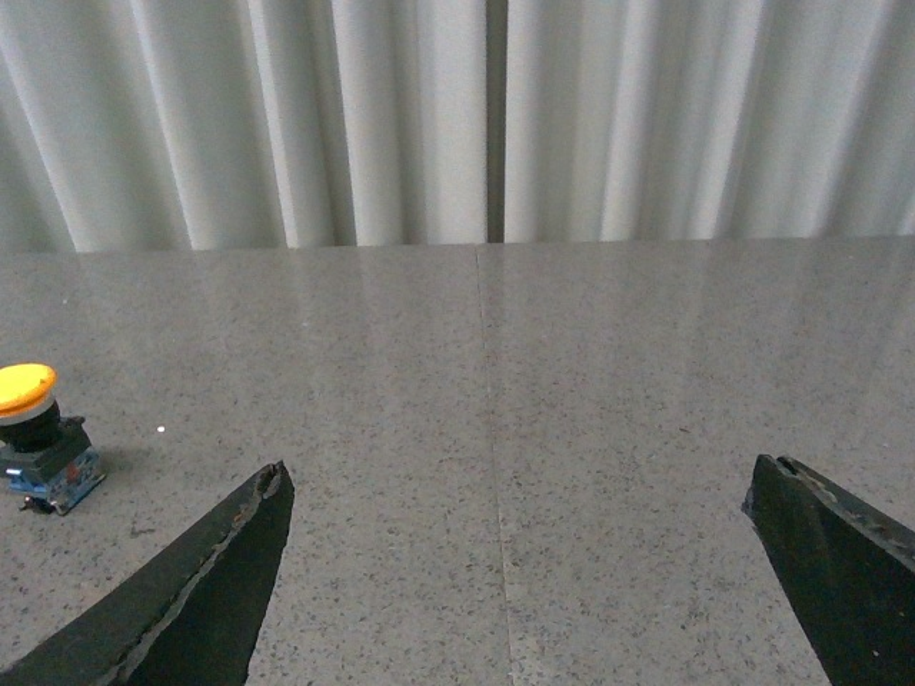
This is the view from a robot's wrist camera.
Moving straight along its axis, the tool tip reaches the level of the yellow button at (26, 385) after 6 in.
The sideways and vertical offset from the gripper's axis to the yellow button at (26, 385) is 9 in to the left and 4 in down.
